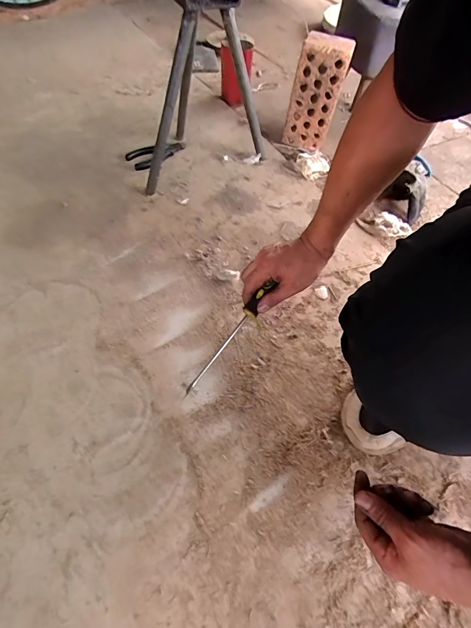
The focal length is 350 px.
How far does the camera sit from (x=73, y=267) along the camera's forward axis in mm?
668

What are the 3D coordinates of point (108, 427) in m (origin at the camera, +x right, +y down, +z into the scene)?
(-0.183, 0.165, 0.509)

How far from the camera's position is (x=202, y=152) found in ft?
2.897

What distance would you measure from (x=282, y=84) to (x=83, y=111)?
62.3cm

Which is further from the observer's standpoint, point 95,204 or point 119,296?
point 95,204

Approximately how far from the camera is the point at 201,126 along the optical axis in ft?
3.105

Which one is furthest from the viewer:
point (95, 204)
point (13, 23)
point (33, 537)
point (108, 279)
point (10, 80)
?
point (13, 23)

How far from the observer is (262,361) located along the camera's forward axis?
1.906 feet

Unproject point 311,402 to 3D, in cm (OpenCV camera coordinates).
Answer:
(11.8, 13.7, 54.3)

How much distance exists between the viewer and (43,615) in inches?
15.37

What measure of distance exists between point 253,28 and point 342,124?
2.036 ft

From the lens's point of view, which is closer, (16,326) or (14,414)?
(14,414)

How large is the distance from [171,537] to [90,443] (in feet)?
0.546

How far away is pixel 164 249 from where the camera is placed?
2.319 ft

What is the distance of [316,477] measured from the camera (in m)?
0.485

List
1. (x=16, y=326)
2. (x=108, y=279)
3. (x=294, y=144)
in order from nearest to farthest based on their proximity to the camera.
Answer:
(x=16, y=326), (x=108, y=279), (x=294, y=144)

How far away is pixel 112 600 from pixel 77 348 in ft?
1.119

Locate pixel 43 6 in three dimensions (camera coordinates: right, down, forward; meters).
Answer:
(-0.622, -0.992, 1.138)

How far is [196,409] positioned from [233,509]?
14.4cm

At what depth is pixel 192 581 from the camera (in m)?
0.416

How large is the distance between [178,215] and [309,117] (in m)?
0.417

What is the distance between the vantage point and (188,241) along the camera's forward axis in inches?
28.48

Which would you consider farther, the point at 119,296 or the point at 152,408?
the point at 119,296
